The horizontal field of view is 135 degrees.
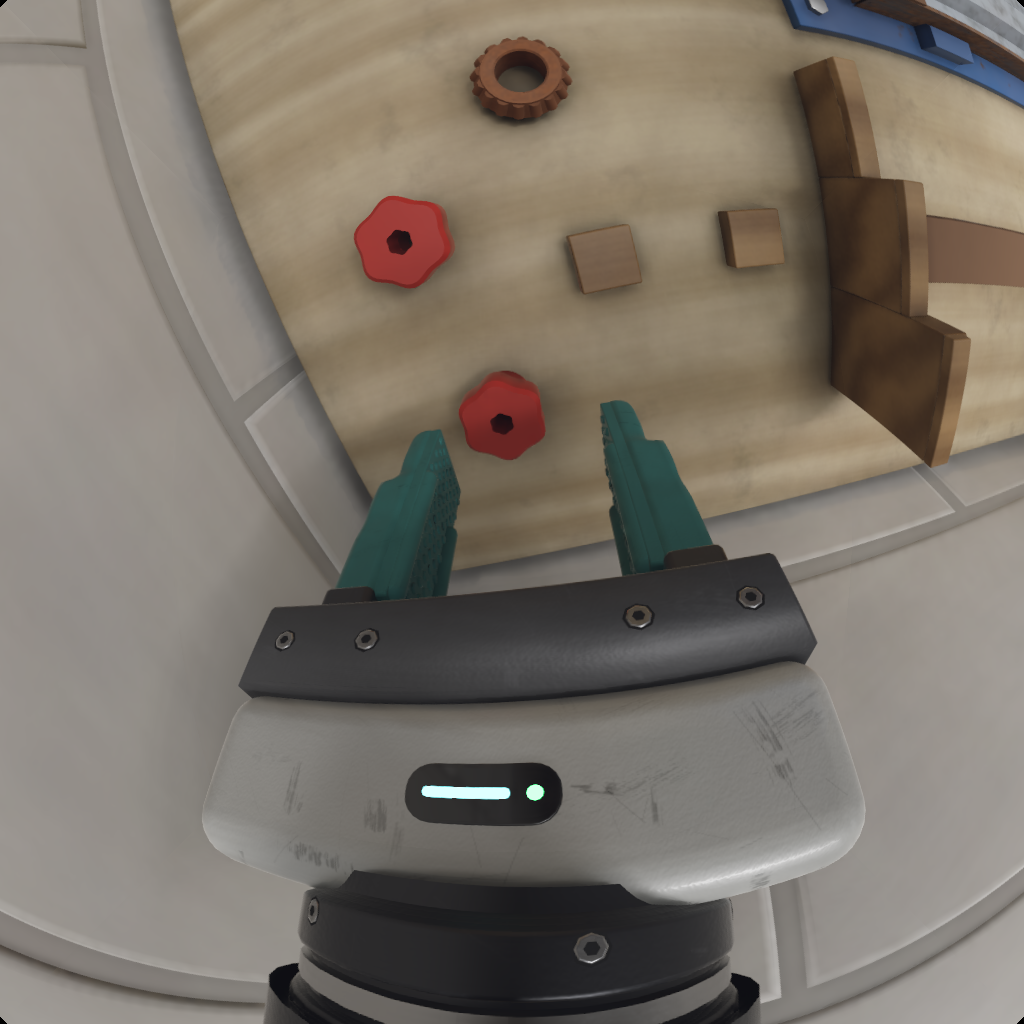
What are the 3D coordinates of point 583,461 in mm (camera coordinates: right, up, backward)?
(40, 28, -241)

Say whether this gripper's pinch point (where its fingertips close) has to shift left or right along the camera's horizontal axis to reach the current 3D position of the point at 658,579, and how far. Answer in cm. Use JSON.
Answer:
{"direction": "right", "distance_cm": 1.8}

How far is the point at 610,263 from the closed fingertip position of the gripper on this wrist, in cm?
9.5

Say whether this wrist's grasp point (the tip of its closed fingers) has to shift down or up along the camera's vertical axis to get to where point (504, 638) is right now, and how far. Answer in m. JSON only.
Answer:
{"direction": "down", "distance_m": 0.041}

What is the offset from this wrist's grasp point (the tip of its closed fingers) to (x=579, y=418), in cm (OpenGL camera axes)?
(3.1, 2.8, -7.3)

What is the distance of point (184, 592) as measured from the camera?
130mm

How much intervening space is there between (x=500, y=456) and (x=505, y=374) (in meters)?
0.04

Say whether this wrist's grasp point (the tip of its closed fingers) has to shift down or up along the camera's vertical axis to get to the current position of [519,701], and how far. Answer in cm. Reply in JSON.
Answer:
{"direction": "down", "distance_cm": 4.8}

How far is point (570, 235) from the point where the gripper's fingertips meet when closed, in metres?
0.10

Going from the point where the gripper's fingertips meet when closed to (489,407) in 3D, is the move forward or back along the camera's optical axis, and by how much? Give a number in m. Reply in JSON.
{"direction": "forward", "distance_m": 0.033}

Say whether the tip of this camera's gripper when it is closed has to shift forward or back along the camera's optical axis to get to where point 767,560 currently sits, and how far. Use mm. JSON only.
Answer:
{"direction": "back", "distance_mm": 90}

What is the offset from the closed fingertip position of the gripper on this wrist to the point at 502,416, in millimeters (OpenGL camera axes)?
(-10, 24, -57)

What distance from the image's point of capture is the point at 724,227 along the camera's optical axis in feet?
0.50

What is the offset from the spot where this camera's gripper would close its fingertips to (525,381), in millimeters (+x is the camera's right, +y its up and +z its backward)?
(1, 37, -37)

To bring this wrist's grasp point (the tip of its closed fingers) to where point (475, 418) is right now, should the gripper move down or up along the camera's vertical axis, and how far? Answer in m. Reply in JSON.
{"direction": "up", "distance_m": 0.019}

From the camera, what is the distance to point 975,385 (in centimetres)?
17.9

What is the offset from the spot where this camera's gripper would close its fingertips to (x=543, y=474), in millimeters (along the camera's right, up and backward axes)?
(13, -1, -96)

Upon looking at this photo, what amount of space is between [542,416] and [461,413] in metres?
0.04

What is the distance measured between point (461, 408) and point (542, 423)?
0.120 ft

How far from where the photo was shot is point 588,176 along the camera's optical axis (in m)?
0.15
